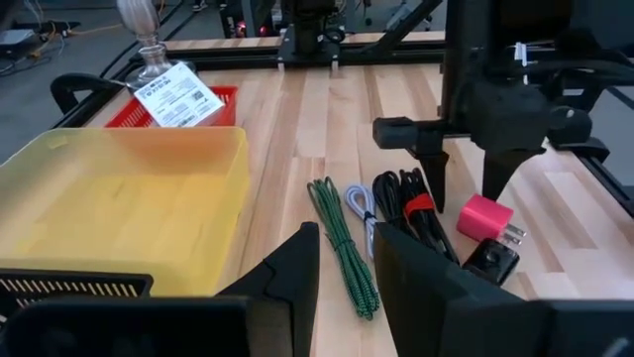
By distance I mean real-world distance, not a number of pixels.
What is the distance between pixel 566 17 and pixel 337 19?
22.68 inches

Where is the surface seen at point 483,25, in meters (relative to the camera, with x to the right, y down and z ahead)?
(0.130, -0.123, 0.250)

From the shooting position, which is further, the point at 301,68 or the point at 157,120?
the point at 301,68

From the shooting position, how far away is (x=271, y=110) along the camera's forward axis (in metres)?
0.529

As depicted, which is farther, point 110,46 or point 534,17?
point 110,46

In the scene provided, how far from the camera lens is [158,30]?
1.758 ft

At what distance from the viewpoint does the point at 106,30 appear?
12.051 ft

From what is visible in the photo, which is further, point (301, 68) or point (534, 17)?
point (301, 68)

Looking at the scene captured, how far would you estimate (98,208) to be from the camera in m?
0.377

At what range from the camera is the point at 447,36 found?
10.90 inches

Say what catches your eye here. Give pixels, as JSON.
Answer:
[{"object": "thin green cord", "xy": [346, 247]}]

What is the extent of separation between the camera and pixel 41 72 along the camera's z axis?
287.6 cm

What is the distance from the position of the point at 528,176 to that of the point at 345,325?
0.289 metres

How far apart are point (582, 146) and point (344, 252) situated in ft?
1.152

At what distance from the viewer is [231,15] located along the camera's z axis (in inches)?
91.33

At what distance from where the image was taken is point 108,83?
57.6 cm

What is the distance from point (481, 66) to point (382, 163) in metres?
0.176

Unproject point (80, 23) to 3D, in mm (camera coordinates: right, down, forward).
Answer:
(-2757, -1827, 3671)
